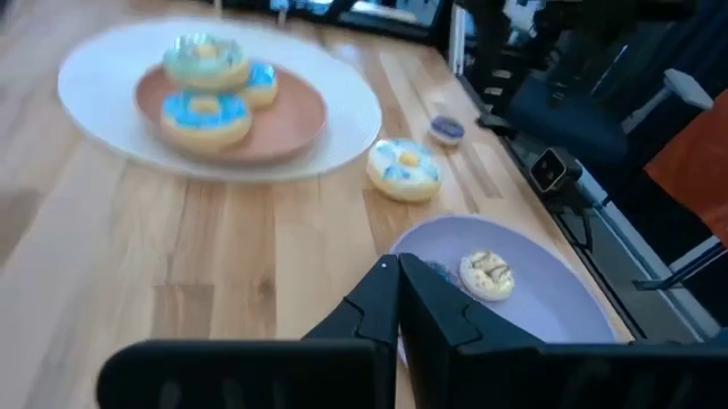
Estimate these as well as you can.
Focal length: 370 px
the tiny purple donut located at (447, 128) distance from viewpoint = 49.2 cm
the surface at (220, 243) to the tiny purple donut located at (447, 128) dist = 32.9 cm
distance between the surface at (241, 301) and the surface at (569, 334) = 26.3 cm
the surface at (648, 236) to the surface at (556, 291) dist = 187.3 cm
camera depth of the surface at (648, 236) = 176.8 cm
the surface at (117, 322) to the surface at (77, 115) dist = 23.4 cm
